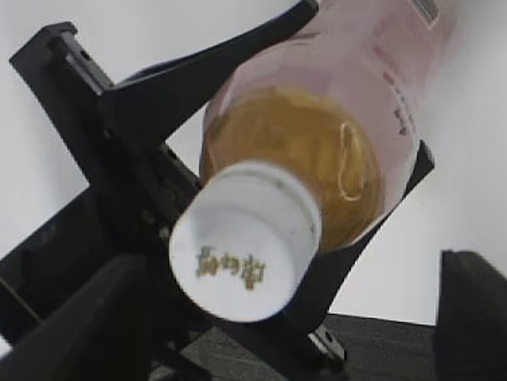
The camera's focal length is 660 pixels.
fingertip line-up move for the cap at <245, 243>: left: 0.9 cm, up: 0.4 cm
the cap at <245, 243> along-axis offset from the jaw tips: 1.4 cm
